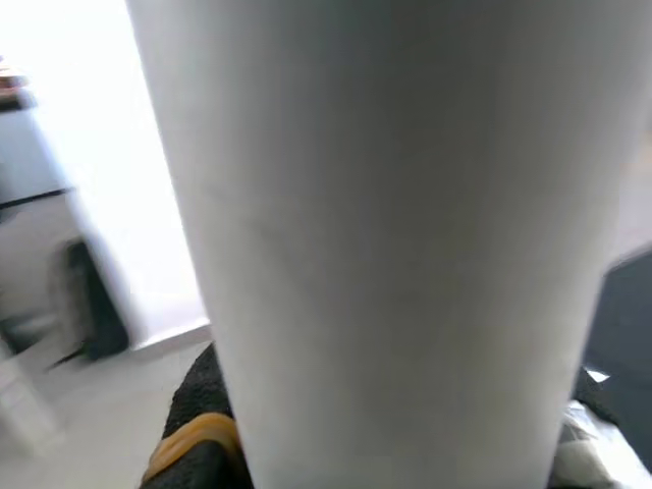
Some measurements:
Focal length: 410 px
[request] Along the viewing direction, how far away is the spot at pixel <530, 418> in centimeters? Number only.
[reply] 6.1
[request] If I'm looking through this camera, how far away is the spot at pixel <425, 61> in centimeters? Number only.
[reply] 3.9
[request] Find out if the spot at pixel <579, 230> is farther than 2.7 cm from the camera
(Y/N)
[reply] Y
